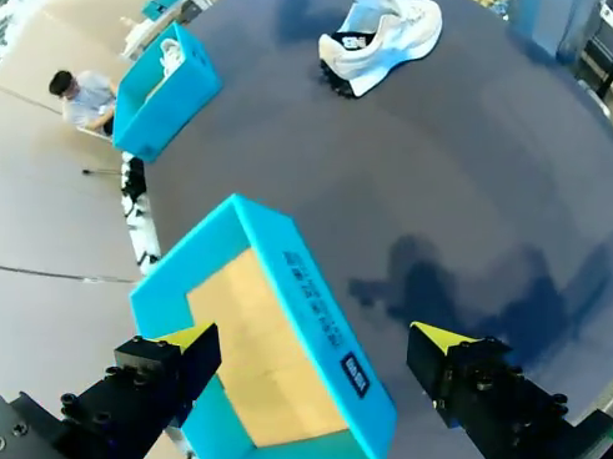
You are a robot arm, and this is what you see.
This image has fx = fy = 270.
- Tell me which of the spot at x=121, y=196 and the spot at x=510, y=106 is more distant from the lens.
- The spot at x=121, y=196.
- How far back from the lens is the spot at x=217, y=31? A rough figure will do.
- About 27 inches.
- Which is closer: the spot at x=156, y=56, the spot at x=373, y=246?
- The spot at x=373, y=246.
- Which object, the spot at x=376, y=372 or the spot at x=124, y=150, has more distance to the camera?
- The spot at x=124, y=150.
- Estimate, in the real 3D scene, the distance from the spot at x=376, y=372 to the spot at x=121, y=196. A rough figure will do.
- About 94 inches.
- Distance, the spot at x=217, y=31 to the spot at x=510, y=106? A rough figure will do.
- About 35 inches.
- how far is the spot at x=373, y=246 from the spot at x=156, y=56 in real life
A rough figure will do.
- About 36 inches.
